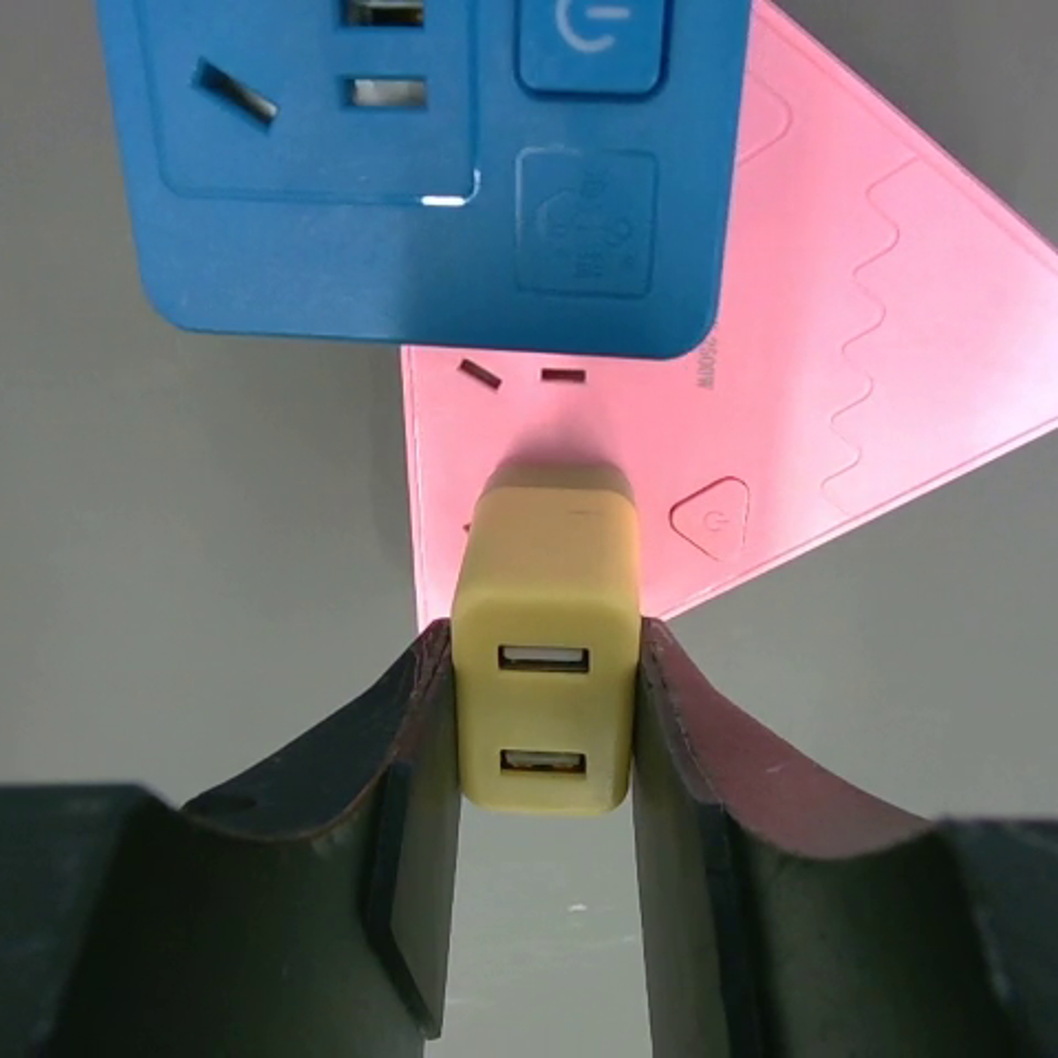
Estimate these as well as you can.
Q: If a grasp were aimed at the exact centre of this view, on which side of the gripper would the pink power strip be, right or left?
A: right
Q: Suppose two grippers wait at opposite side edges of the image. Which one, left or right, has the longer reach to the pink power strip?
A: left
